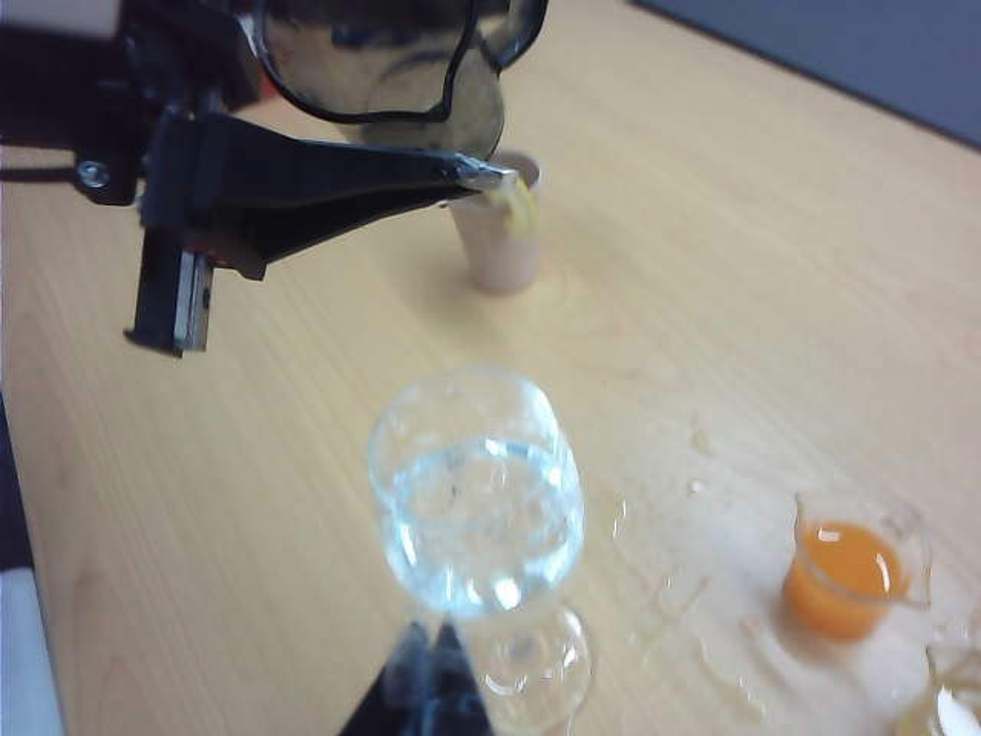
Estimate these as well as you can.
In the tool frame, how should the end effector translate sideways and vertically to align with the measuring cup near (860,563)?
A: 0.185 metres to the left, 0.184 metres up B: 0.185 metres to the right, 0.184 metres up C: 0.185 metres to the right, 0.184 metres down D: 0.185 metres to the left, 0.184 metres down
C
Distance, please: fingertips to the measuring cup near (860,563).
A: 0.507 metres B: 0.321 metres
B
